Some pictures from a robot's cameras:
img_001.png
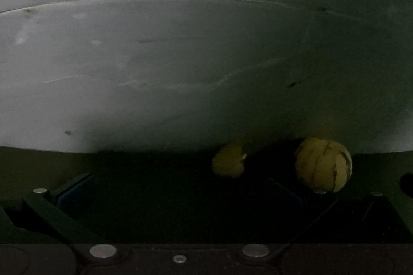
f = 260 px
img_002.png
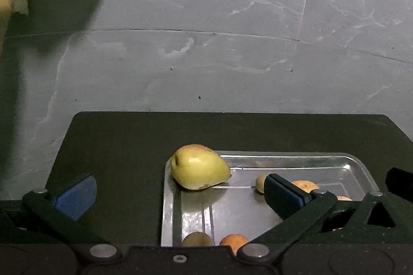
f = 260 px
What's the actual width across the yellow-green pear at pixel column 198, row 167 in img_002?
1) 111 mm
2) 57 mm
2
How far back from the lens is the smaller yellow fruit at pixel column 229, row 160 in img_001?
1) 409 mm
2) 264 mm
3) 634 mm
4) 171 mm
4
